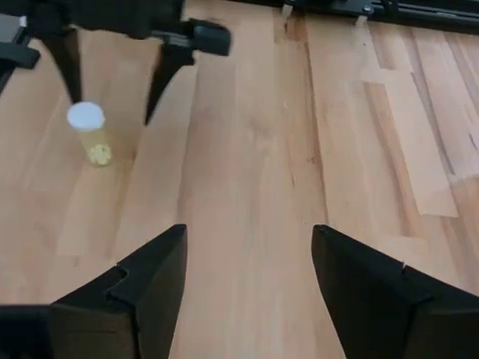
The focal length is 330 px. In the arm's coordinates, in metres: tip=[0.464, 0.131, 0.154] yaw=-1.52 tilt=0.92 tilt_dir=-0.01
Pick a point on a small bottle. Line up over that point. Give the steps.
Small bottle: at (87, 119)
Where the gripper would land: (219, 319)
Gap right in the picture ≈ -0.111 m
Gap up in the picture ≈ 0.134 m
Picture right, in the arm's axes = (cos(yaw), sin(yaw)) = (cos(-1.52), sin(-1.52)) = (0.051, -0.999)
Picture up, in the arm's axes = (-sin(yaw), cos(yaw)) = (0.999, 0.051)
Move = gap right · picture right + gap up · picture up = -0.111 · (0.051, -0.999) + 0.134 · (0.999, 0.051) = (0.128, 0.118) m
Goal = tip + move = (0.464, 0.131) + (0.128, 0.118) = (0.592, 0.249) m
Length of the move = √(0.128² + 0.118²) = 0.174 m
Lined up to begin with (within 0.02 m)? 0.174 ≥ 0.02, so no
